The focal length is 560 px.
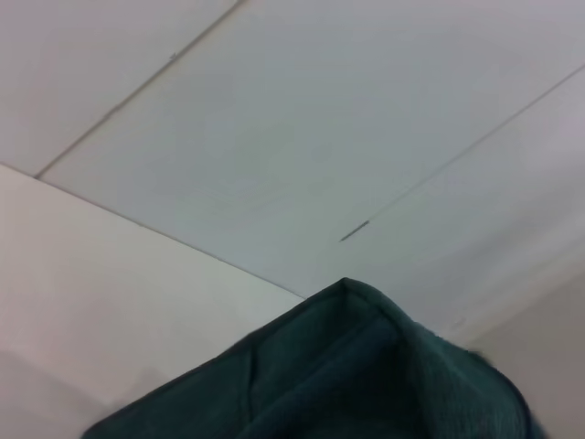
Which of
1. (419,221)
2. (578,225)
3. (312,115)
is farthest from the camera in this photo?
(578,225)

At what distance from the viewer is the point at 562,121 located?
702 mm

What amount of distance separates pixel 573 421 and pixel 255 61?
1440mm

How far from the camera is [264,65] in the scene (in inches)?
15.92

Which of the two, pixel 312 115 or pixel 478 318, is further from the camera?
pixel 478 318

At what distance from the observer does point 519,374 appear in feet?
4.998

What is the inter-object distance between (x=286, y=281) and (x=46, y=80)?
0.441m

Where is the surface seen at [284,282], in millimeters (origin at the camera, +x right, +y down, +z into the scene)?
(-2, 78, 722)

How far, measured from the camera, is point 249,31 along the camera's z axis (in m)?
0.374

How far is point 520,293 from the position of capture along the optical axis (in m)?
1.380

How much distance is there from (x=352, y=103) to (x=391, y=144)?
3.83 inches

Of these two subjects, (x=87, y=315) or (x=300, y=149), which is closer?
(x=87, y=315)

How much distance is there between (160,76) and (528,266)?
3.427 ft

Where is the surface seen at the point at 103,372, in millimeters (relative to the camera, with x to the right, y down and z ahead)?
(-108, 90, 333)

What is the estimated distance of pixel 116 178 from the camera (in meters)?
0.432

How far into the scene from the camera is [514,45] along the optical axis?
52.3cm

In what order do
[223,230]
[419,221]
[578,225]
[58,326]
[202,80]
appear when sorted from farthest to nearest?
[578,225] → [419,221] → [223,230] → [202,80] → [58,326]

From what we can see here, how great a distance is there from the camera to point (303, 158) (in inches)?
20.39

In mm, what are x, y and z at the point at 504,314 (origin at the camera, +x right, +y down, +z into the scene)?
(577, 245, 1489)

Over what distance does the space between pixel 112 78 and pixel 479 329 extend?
136.5cm

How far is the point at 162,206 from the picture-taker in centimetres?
48.3

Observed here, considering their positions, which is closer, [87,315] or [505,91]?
[87,315]
